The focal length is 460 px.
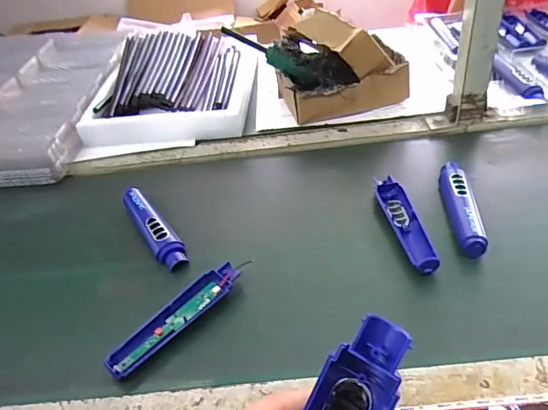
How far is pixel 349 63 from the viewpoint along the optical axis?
30.12 inches

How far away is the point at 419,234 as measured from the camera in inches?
22.72

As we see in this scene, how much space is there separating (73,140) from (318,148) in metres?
0.422

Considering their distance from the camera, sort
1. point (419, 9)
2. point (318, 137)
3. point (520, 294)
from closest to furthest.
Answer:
point (520, 294), point (318, 137), point (419, 9)

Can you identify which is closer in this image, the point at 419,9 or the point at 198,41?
the point at 198,41

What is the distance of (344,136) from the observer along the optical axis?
0.764 m

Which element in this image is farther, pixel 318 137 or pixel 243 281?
pixel 318 137

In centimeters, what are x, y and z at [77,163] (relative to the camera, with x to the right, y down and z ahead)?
(-33.7, -7.2, 79.7)

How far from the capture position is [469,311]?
492mm

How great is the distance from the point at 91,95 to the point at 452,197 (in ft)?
2.260

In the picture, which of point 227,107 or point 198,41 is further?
point 198,41

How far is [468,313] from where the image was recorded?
1.613ft

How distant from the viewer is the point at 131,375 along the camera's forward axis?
47.1cm

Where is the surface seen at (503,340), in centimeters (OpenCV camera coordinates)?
(22.8, 13.5, 46.1)

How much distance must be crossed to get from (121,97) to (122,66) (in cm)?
12.2

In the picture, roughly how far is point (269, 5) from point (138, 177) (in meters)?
1.822

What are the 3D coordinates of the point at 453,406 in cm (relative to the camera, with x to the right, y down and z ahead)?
(15.5, 17.4, 40.2)

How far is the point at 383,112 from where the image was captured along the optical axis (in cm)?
79.3

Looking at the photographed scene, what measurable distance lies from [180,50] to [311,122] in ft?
1.305

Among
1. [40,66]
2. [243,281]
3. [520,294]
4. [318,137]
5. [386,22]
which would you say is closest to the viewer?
[520,294]

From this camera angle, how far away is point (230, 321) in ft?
1.801

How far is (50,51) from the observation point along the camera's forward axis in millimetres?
1156

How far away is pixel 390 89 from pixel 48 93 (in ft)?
2.236
